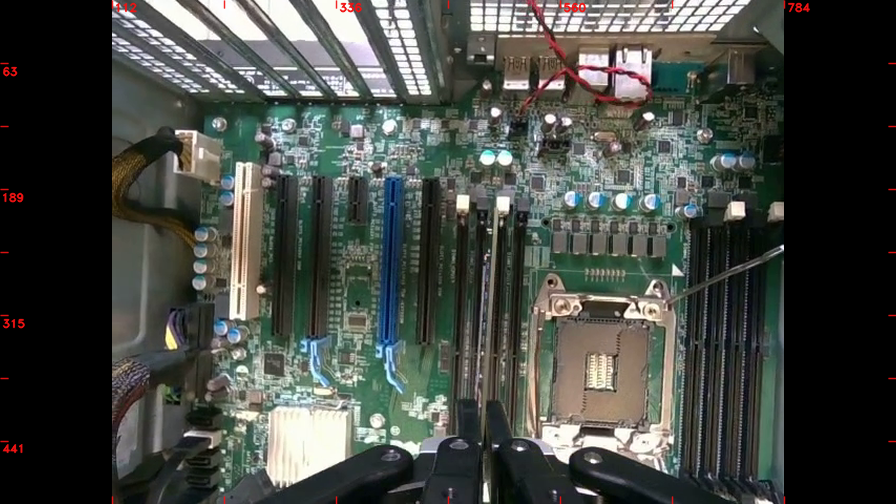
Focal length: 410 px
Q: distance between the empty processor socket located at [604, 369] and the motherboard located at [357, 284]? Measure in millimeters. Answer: 145
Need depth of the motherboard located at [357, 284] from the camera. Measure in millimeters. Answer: 234
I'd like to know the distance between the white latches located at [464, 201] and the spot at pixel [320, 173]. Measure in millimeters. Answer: 87
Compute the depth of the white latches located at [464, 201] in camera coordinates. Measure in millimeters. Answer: 211
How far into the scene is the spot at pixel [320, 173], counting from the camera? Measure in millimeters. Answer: 236
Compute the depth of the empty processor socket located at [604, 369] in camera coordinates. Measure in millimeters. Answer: 224
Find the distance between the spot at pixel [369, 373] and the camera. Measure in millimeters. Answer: 234
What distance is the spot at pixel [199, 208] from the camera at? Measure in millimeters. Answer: 240
